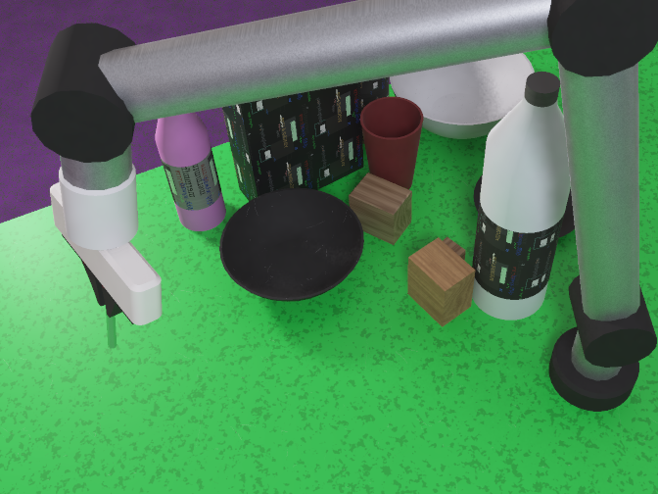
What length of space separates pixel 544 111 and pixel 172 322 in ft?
1.60

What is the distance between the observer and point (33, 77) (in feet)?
7.46

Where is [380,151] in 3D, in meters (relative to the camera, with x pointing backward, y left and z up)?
(-1.012, -0.062, 0.115)

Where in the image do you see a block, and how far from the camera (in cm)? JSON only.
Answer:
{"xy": [382, 207], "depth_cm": 99.3}

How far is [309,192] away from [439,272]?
21.3 centimetres

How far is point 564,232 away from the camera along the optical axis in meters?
1.01

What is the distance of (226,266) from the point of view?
0.97 metres

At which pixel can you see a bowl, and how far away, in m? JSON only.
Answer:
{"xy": [292, 244], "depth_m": 1.037}

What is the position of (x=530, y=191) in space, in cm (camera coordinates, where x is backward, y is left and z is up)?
(-78.5, -19.0, 5.2)

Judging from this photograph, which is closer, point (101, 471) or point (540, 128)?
point (540, 128)

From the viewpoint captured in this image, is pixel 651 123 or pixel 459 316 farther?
pixel 651 123

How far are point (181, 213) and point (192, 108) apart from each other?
1.523ft

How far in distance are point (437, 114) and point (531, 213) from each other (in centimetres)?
39.5

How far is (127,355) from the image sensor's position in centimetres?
95.6

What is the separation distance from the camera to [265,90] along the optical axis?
1.890ft

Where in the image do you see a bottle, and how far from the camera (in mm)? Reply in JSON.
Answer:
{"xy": [191, 171], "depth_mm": 983}

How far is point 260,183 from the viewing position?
102.9 centimetres

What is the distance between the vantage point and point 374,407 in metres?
0.89

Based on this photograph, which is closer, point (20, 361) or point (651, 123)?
point (20, 361)

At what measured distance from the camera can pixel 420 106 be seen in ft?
3.85
